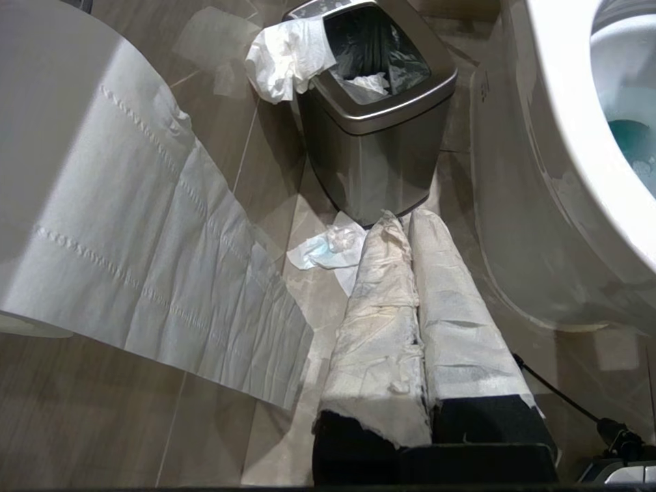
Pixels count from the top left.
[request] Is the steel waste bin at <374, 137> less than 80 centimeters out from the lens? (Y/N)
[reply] Y
